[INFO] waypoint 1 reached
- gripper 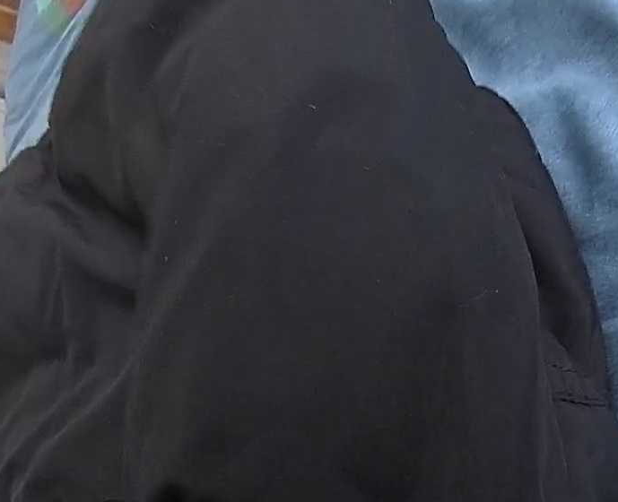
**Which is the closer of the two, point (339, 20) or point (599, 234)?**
Point (339, 20)

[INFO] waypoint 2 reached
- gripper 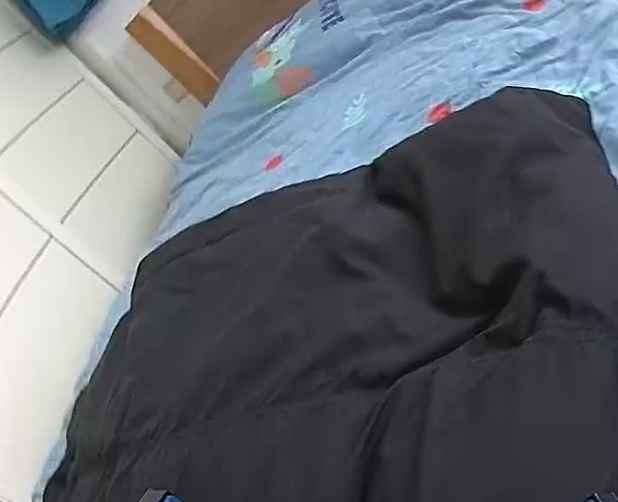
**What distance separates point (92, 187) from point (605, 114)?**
158.3 cm

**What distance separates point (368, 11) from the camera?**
118.8 cm

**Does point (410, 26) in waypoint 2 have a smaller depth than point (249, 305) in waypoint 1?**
No

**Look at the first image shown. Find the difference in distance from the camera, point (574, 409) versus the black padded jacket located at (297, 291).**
2.7 cm

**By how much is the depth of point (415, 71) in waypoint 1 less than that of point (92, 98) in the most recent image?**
176.5 cm

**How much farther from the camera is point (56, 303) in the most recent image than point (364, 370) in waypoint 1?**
132.9 cm

